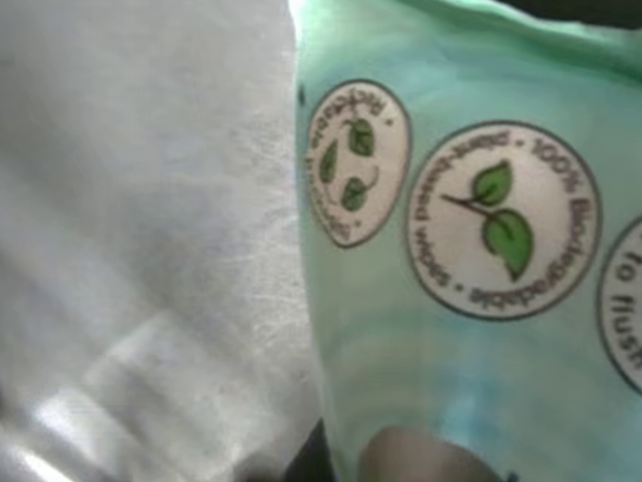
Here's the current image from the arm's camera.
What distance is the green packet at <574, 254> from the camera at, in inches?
2.4 in
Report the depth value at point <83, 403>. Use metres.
0.129 m
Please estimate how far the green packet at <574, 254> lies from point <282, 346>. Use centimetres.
6.1 cm
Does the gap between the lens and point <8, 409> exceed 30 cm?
No
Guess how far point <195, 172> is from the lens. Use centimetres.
9.6 cm
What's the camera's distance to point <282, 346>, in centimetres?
10.8 cm
